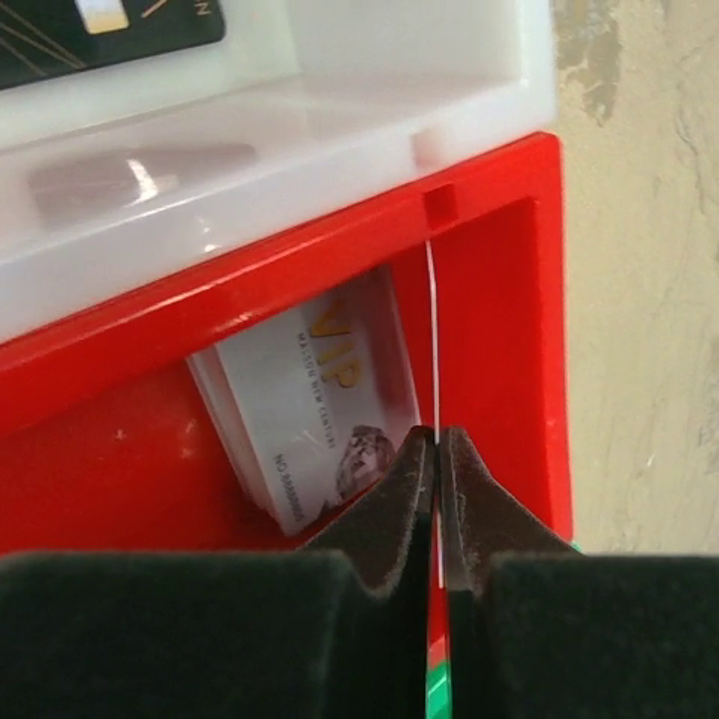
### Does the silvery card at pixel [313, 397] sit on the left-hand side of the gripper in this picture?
yes

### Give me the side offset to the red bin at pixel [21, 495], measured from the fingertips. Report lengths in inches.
left by 4.0 inches

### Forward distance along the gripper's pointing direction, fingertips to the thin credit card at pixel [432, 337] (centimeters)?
4.1 centimeters

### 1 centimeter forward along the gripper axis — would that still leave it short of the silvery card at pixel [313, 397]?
yes

